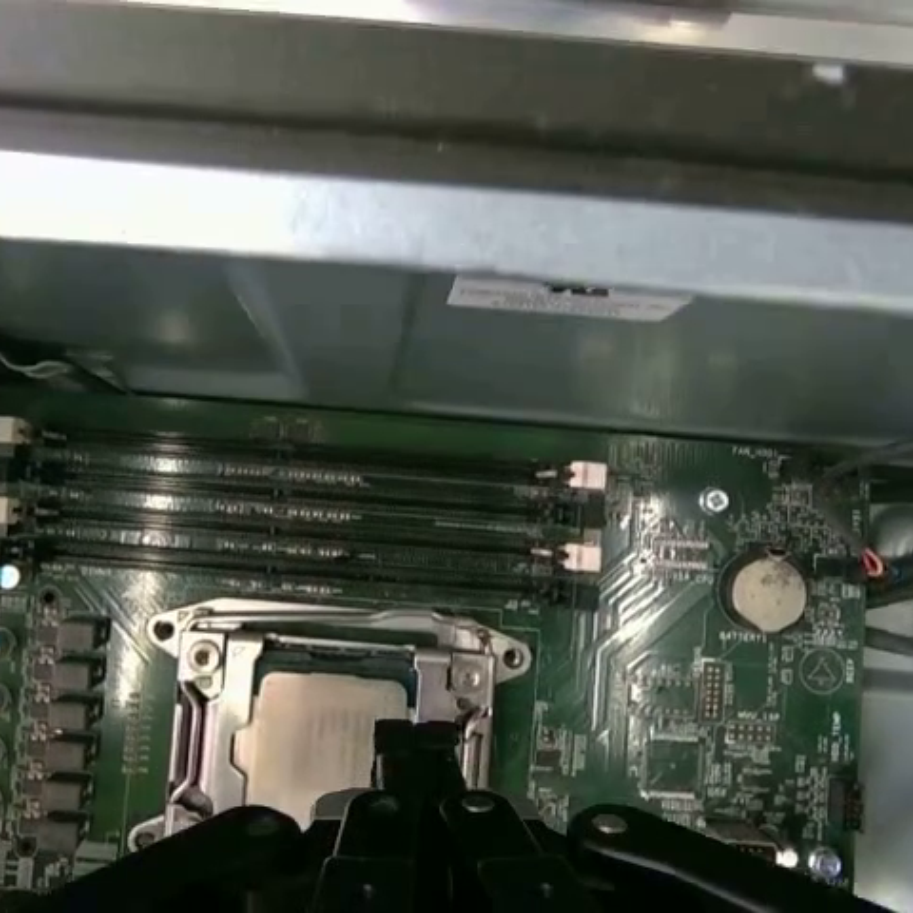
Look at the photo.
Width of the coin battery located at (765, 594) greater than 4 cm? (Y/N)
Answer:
N
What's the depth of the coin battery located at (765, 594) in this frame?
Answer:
That's 19.8 cm.
